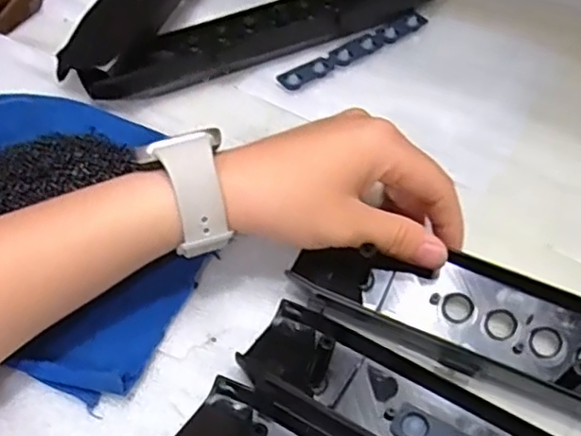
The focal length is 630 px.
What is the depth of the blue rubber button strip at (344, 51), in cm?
44.3
